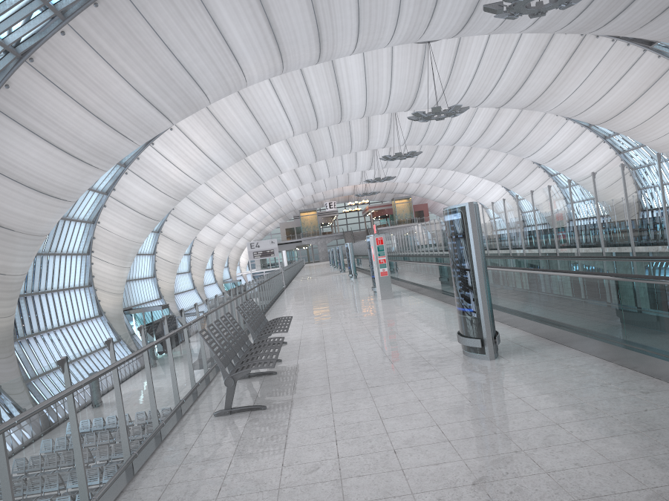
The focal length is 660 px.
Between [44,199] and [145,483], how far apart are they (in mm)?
27982

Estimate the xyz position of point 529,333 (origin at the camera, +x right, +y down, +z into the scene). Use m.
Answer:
(2.75, 1.17, 9.24)

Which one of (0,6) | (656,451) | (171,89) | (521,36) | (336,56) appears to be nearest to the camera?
(656,451)

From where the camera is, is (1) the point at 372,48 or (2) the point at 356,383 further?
(1) the point at 372,48

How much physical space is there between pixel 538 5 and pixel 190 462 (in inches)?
892

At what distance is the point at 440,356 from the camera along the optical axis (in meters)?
8.42

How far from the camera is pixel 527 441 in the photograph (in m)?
4.62

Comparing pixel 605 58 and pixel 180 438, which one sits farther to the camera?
pixel 605 58

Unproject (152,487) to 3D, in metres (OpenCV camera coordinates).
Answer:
(-1.31, 1.71, 4.82)

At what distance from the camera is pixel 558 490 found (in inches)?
146

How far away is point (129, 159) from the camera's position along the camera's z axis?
43584 mm

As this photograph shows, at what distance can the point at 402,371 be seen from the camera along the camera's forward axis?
307 inches

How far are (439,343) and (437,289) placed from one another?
720 cm

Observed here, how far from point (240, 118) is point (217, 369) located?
122ft

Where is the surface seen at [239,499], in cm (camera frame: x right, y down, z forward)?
(-62, 162, 432)

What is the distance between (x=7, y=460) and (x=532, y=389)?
14.5ft

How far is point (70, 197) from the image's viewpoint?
31875 millimetres

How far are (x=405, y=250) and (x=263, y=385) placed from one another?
2471 cm

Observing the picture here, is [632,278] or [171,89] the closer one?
[632,278]

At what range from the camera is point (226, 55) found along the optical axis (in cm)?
2907

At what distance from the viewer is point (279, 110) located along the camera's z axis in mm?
45888

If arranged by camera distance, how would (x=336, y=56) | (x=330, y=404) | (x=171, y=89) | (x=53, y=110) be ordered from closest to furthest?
1. (x=330, y=404)
2. (x=53, y=110)
3. (x=171, y=89)
4. (x=336, y=56)

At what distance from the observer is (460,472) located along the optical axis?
166 inches
